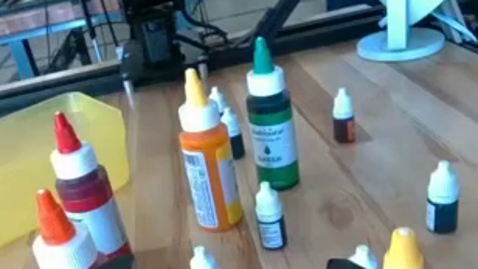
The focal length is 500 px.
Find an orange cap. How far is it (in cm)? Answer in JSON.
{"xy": [58, 230], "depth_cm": 23.2}
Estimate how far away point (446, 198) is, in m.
0.319
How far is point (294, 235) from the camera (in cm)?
36.2
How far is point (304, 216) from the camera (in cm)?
37.8
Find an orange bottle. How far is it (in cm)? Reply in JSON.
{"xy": [207, 146], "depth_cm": 34.8}
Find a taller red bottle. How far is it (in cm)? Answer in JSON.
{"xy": [86, 196], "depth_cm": 30.8}
